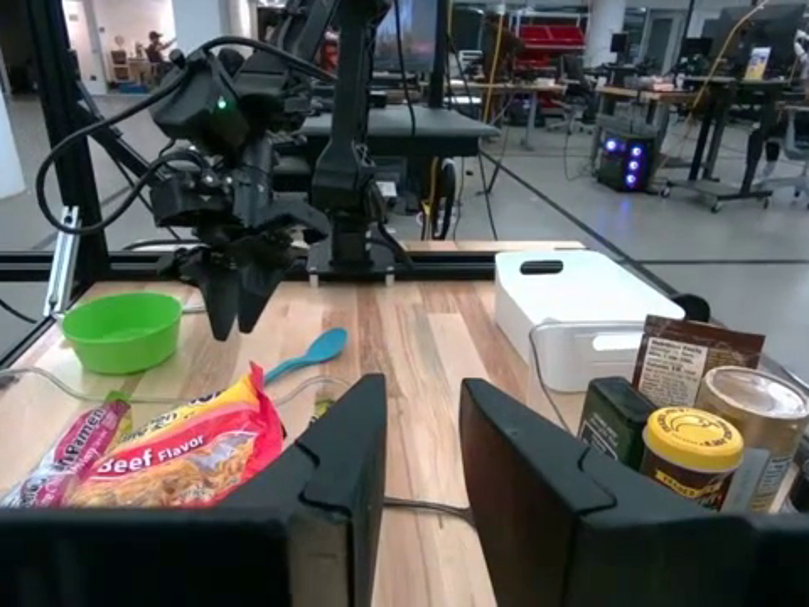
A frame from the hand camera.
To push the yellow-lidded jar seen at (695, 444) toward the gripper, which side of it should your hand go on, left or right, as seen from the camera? Right
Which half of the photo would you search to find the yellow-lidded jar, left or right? Right
